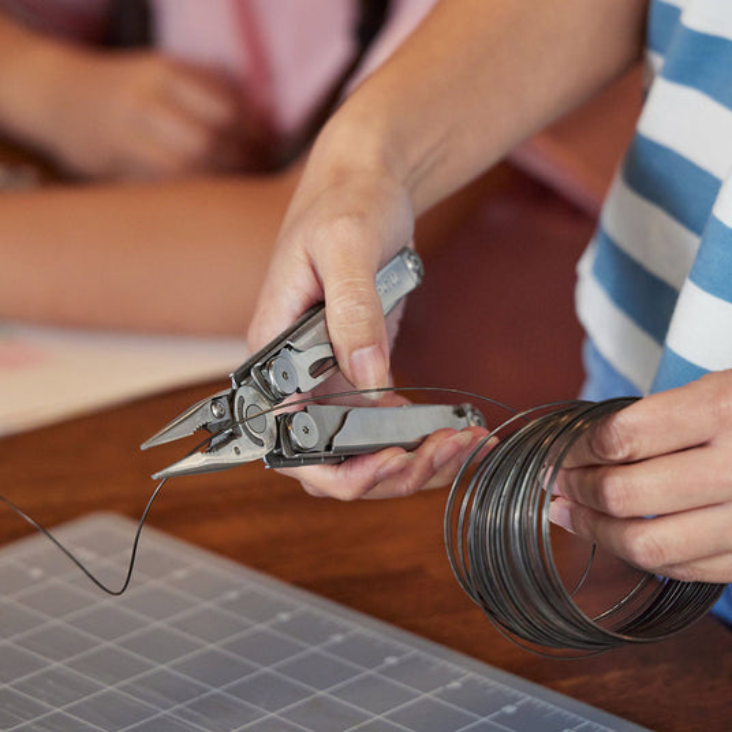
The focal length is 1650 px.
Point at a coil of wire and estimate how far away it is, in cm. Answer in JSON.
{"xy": [526, 555], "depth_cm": 68.4}
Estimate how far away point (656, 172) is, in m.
0.86
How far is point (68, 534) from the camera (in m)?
0.90
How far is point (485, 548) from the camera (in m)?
0.70
